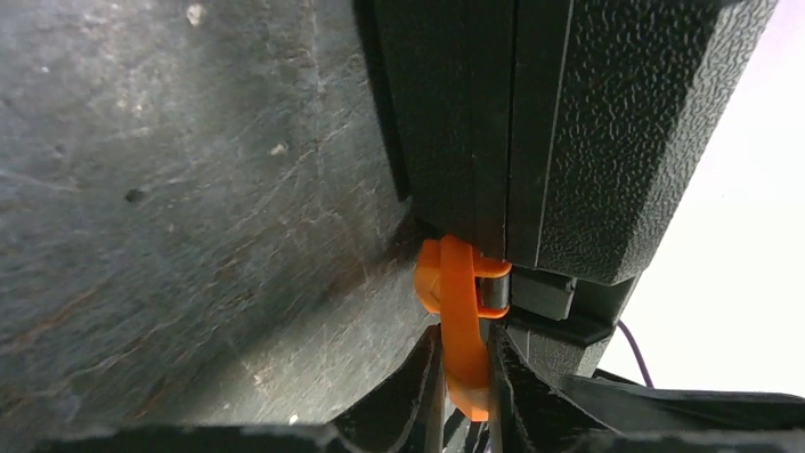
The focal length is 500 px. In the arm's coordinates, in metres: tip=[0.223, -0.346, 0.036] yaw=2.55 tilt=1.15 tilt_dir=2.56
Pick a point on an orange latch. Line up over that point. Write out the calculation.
Orange latch: at (450, 265)
Spot straight below the gripper: (467, 336)
Offset right in the image ≈ 0.005 m (as if seen from straight overhead; perspective puts the point's pixel left of the landing spot)
Offset up in the image ≈ 0.025 m
Image right, in the arm's axes = (cos(yaw), sin(yaw)) = (cos(2.55), sin(2.55)) = (-0.830, 0.558)
Image up, in the arm's axes = (-sin(yaw), cos(yaw)) = (-0.558, -0.830)
Move = offset right × image right + offset up × image up = 0.005 × (-0.830, 0.558) + 0.025 × (-0.558, -0.830) = (-0.018, -0.018) m
New position = tip + move = (0.223, -0.346) + (-0.018, -0.018) = (0.205, -0.364) m
Length of the move = √((-0.018)² + (-0.018)²) = 0.025 m
Lined up before moving (within 0.02 m)? 0.025 ≥ 0.02, so no
